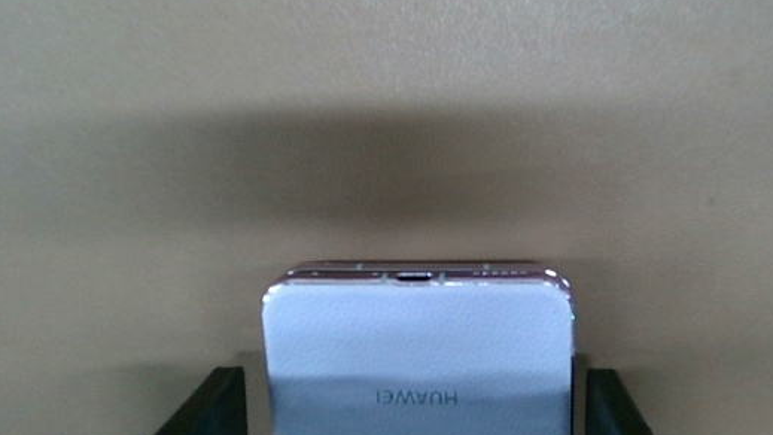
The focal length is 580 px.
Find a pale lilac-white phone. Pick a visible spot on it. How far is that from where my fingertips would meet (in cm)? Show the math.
Where the fingertips would meet: pixel (416, 382), depth ≈ 16.4 cm
Pale lilac-white phone: pixel (420, 374), depth ≈ 13.6 cm
Ahead = object depth - fingertip depth = 13.6 - 16.4 = -2.8 cm
Right of the fingertips ≈ 0.3 cm
Down from the fingertips ≈ -1.3 cm
Straight-line distance = sqrt(ahead^2 + right^2 + down^2) = sqrt((-2.8)^2 + 0.3^2 + (-1.3)^2) = 3.1 cm
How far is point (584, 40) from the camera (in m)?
0.136
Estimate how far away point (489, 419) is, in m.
0.137
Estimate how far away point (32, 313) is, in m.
0.147
